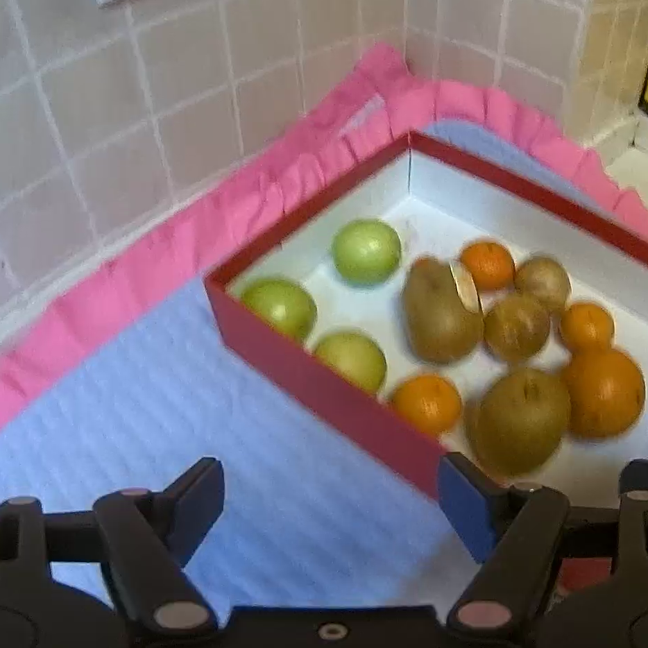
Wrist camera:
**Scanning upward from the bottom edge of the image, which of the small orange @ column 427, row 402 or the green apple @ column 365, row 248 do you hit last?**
The green apple.

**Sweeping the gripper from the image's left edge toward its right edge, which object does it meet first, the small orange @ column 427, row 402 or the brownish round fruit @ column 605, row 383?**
The small orange.

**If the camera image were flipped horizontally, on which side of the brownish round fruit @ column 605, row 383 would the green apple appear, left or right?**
Right.

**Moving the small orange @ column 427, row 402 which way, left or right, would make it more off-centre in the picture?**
Right.

